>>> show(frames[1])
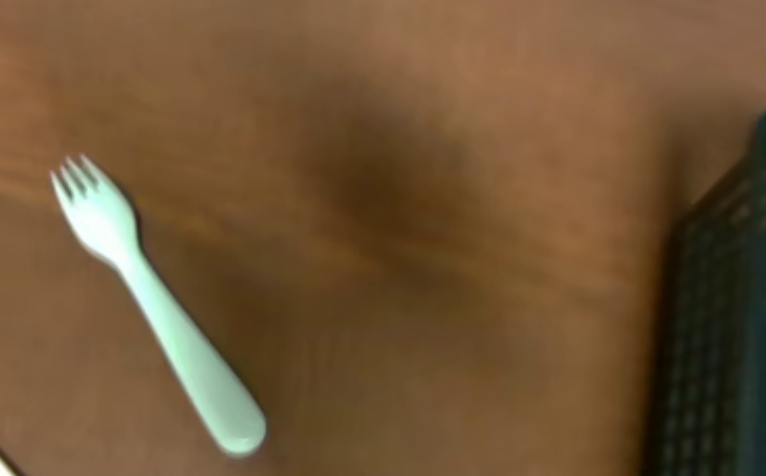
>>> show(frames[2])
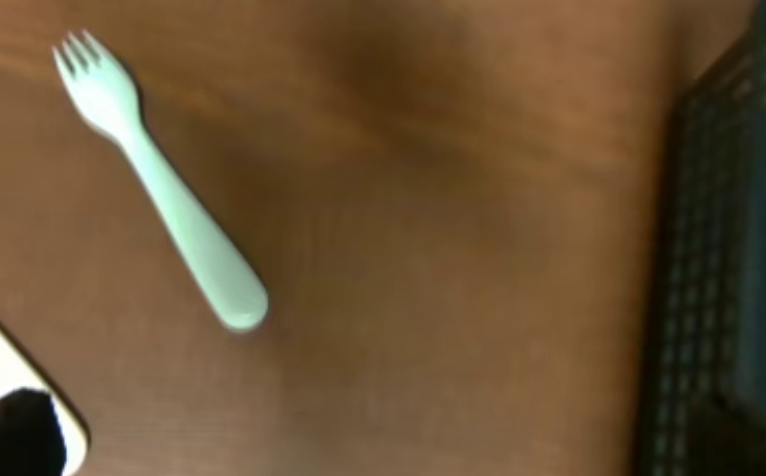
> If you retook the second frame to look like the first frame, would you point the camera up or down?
up
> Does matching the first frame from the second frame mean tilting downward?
no
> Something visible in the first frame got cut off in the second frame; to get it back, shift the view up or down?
up
